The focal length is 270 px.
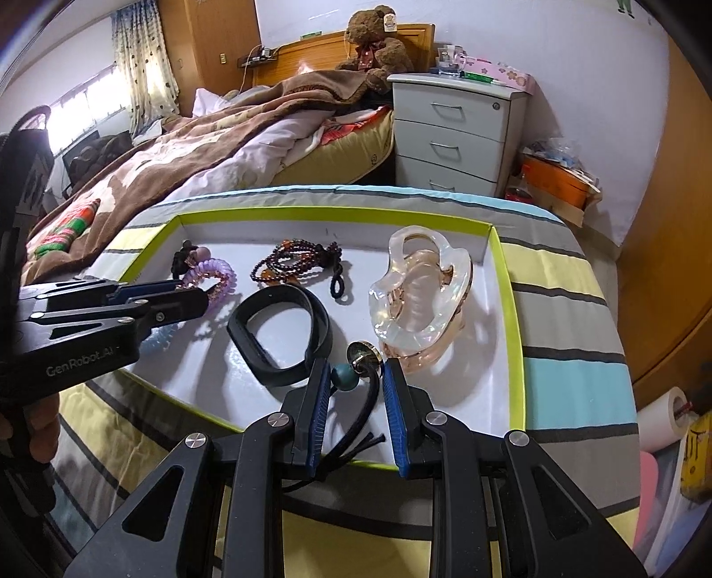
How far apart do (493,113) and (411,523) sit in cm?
86.3

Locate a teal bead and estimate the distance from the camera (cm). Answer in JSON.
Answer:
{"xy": [345, 378], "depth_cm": 11.7}

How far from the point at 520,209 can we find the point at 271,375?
0.266 meters

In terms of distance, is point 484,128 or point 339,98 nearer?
point 484,128

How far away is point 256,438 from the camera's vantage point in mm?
68

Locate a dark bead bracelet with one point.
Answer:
(289, 262)

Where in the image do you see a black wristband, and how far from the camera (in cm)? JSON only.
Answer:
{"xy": [278, 338], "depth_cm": 15.6}

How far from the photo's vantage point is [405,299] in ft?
0.402

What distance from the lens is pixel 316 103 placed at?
2.252 ft

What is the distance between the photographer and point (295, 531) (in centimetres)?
8.9

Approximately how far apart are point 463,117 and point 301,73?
127.1 centimetres

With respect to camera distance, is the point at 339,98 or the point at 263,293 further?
the point at 339,98

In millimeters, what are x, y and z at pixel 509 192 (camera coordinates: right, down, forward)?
(547, -374, 798)

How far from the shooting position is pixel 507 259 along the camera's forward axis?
185 mm

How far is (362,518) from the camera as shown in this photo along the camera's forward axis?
0.303 ft

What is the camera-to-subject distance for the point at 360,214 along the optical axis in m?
0.184

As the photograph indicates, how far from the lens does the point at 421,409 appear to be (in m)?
0.084

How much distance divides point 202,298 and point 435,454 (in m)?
0.148

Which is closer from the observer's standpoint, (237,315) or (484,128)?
(237,315)

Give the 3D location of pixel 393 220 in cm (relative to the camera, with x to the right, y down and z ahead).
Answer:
(2.7, -5.4, 18.1)
